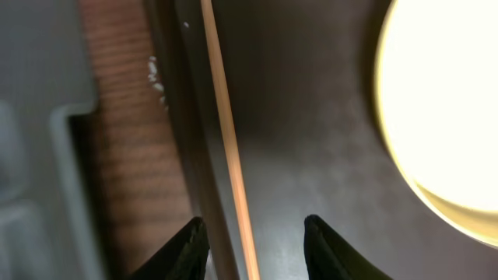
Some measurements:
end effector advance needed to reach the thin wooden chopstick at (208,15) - 9 centimetres
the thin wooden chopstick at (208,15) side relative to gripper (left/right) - left
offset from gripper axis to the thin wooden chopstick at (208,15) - 2 centimetres to the left and 7 centimetres up
